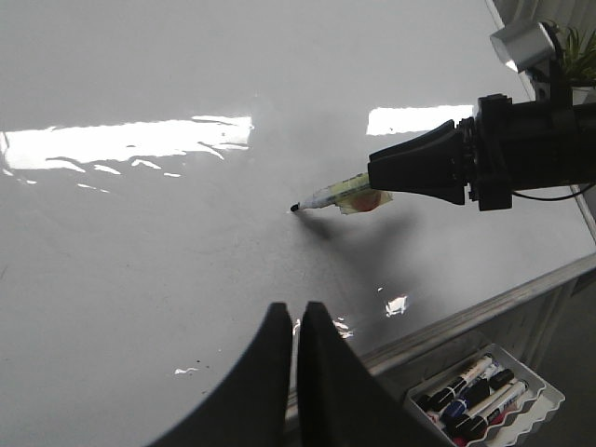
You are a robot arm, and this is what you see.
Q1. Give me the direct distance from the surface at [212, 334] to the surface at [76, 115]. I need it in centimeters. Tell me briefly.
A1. That's roughly 17.8 centimetres.

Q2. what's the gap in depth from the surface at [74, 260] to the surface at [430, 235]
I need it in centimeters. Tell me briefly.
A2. It's 18.1 centimetres farther away.

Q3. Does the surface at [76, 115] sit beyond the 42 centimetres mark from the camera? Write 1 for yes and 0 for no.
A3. 0

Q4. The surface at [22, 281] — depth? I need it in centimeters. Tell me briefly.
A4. It's about 27.3 centimetres away.

